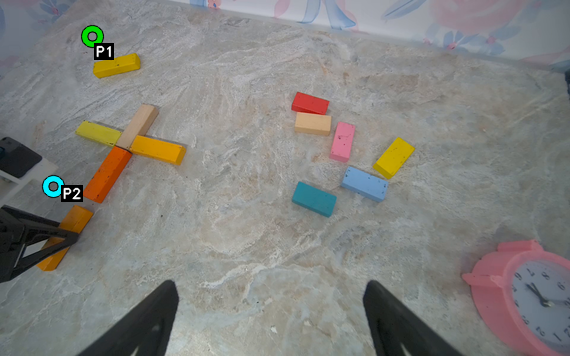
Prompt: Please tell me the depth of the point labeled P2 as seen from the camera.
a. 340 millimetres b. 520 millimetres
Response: a

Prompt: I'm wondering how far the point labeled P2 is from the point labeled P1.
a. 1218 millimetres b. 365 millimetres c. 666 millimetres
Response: b

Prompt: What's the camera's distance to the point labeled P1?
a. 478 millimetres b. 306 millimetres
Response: a

